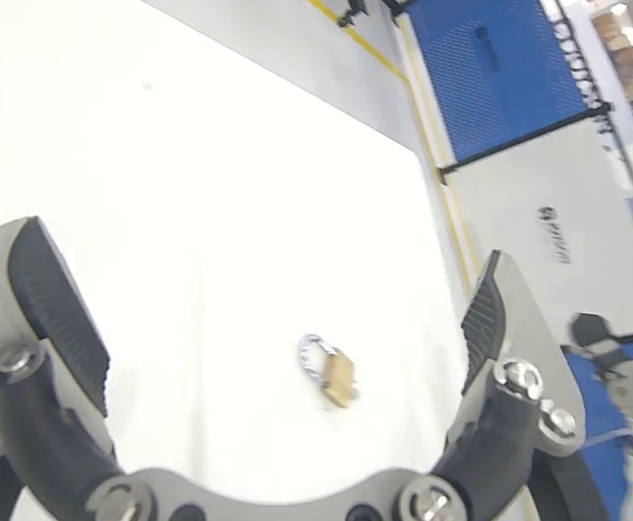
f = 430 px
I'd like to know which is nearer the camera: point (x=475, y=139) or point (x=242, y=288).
Point (x=242, y=288).
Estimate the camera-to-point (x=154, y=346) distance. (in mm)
Approximately 264 millimetres.
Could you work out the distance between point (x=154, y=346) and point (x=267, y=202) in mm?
Approximately 171 millimetres.
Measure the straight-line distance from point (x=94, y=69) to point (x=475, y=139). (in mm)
Approximately 3156 millimetres.
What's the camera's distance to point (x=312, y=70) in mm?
Approximately 2011 millimetres.
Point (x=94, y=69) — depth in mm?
Approximately 263 millimetres.
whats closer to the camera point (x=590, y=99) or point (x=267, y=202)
Point (x=267, y=202).
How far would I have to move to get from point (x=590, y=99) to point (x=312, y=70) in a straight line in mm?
Approximately 1837 millimetres.
